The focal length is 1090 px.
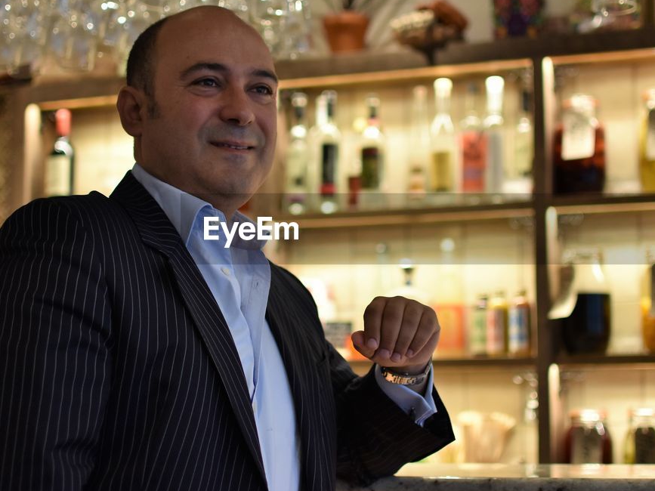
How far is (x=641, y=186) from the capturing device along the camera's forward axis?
10.4ft

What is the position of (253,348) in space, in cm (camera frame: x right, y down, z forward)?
(-9, 12, 130)

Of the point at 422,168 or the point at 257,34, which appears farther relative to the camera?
the point at 422,168

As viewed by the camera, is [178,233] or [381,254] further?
[381,254]

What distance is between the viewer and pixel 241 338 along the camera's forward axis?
128 cm

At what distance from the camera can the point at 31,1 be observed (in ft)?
7.97

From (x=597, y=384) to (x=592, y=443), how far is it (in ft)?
0.77

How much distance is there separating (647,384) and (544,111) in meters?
0.86

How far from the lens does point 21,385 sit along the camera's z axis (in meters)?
1.06

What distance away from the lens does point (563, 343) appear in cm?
317

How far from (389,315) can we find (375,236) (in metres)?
2.20

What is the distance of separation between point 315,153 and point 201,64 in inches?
83.0

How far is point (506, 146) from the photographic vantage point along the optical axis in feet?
11.0

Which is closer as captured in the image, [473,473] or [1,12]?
[473,473]

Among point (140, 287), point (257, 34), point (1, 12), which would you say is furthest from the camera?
point (1, 12)

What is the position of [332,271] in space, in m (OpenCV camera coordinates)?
(0.01, 0.08, 3.44)

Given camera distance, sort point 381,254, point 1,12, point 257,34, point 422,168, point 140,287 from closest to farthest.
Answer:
point 140,287 → point 257,34 → point 1,12 → point 381,254 → point 422,168

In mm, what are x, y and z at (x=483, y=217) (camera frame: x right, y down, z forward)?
(481, -88, 3367)

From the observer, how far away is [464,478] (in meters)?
1.42

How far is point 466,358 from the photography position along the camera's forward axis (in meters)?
3.26

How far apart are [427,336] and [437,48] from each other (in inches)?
84.0

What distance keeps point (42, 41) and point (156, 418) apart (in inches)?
62.2

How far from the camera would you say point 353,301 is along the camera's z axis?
3474mm
